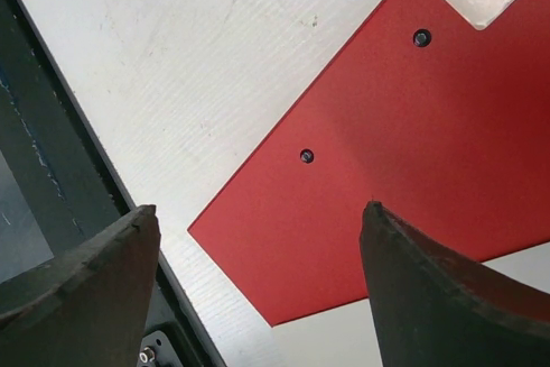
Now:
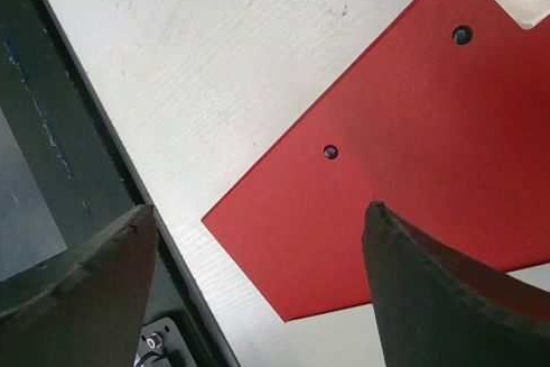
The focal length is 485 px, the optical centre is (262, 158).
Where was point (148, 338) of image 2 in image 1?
[141, 352]
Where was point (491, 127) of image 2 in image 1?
[454, 124]
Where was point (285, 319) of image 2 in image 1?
[272, 324]
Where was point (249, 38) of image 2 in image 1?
[226, 51]
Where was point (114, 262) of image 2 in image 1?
on the gripper
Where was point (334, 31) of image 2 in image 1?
[306, 41]
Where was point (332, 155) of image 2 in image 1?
[308, 159]
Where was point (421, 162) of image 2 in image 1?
[392, 161]
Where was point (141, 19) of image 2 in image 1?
[124, 38]
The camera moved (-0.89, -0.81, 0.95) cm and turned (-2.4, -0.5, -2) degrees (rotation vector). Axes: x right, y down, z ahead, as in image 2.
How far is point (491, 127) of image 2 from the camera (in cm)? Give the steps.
Match in image 1: (454, 124)
Lens distortion: small
Without the rotation = (454, 124) rotated by (2.4, 0.5, 2) degrees = (461, 110)
Shift in x = 461 - 491 = -30 px
Pixels from centre = 461 - 262 = 199 px
Depth = (focal length * move right - pixels from centre * move ahead) / shift = (485 * (-0.89) - 199 * 0.95) / (-30) = (-431.65 - 189.05) / (-30) = -620.7 / (-30) = 20.7 cm
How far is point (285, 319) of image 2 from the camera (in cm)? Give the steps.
Match in image 1: (272, 324)
Lens distortion: small
Without the rotation = (272, 324) rotated by (2.4, 0.5, 2) degrees = (271, 302)
Shift in y = 302 - 319 = -17 px
Pixels from centre = 302 - 158 = 144 px
Depth = (focal length * move down - pixels from centre * move ahead) / shift = (485 * (-0.81) - 144 * 0.95) / (-17) = (-392.85 - 136.8) / (-17) = -529.65 / (-17) = 31.2 cm
